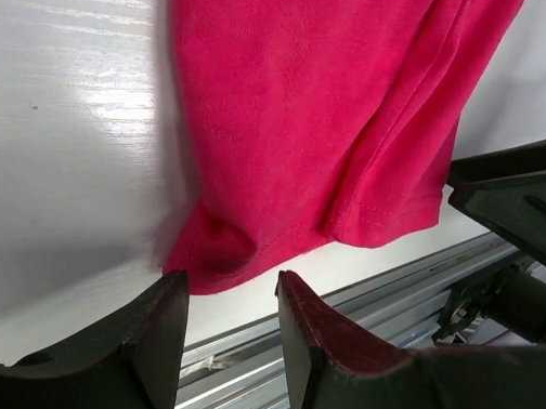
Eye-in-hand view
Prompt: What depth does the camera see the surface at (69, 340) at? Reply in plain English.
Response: 8.3 cm from the camera.

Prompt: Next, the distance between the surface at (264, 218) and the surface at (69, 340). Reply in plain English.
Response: That's roughly 8.5 cm.

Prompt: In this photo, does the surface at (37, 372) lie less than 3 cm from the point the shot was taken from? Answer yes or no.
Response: no

